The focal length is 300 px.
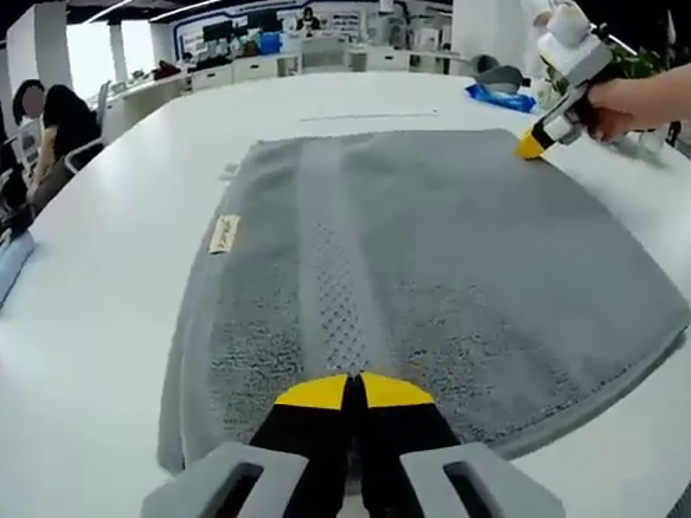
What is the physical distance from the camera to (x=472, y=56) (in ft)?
8.530

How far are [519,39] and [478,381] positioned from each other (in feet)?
11.672

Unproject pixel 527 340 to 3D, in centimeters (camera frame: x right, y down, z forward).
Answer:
(9.1, 4.3, 12.4)

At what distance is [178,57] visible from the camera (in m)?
4.520

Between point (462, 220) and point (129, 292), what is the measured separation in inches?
9.63

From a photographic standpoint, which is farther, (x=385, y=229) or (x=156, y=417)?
(x=385, y=229)

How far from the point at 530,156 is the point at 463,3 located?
3.896 m

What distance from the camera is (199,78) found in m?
2.027

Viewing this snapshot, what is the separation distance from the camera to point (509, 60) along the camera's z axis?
223.6cm

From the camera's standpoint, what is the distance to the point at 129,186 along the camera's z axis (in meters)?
0.290

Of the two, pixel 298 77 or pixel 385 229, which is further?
pixel 298 77

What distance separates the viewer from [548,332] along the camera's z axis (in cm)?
12.6

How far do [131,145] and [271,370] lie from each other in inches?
22.39

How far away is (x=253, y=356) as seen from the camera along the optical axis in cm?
12.9

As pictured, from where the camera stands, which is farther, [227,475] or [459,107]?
[459,107]

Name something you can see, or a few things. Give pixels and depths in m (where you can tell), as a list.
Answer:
- desk (99,279)
- towel (433,265): 0.167 m

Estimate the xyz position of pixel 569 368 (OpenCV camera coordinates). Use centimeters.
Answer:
(11.0, 5.7, 10.8)

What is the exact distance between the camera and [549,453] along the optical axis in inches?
3.39
